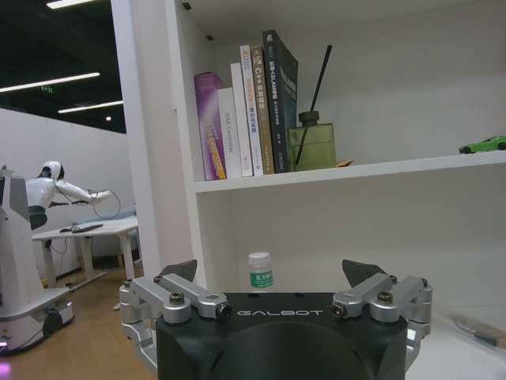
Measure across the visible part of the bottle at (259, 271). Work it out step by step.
Real size ≈ 3.8 cm
Endpoints: (250, 272), (271, 271)
Apparent size = √((271 − 250)² + (272 − 271)²) = 21 px
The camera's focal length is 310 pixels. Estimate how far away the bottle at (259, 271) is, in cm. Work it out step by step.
Distance = focal length × real size ÷ apparent size = 310 × 3.8 ÷ 21 = 56.1 cm
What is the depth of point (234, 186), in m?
0.530
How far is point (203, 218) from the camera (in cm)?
57.2
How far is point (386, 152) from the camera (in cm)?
71.0
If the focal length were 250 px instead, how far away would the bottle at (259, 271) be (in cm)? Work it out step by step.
Distance = focal length × real size ÷ apparent size = 250 × 3.8 ÷ 21 = 45.2 cm
